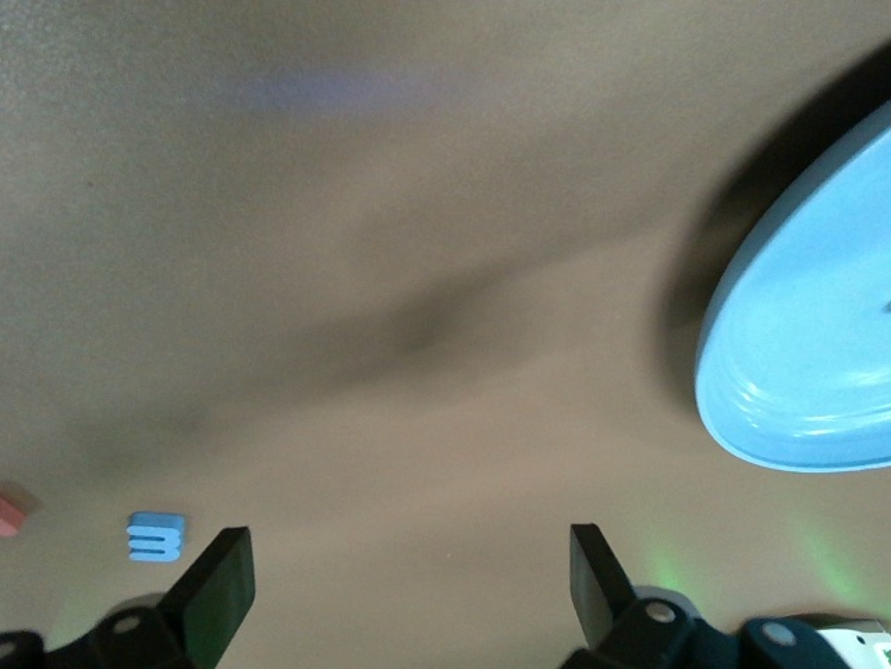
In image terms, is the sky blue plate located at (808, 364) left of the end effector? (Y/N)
N
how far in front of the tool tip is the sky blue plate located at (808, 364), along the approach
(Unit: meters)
Approximately 0.063 meters
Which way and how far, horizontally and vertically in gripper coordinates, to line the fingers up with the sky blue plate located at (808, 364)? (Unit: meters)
Right: 0.162 meters / up: 0.041 meters
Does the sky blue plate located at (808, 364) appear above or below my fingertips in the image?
Above
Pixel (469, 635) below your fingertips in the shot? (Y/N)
Y
